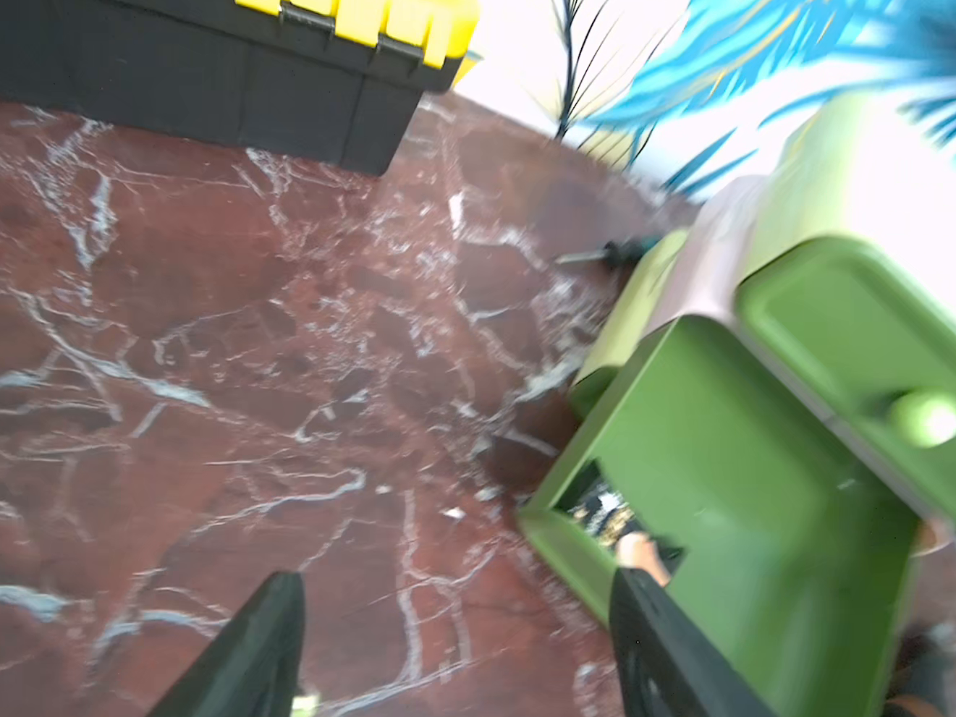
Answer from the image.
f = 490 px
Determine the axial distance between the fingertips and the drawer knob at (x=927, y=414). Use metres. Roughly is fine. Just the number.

0.12

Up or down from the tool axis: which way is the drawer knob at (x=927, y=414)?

down

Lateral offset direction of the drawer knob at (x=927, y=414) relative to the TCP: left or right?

right

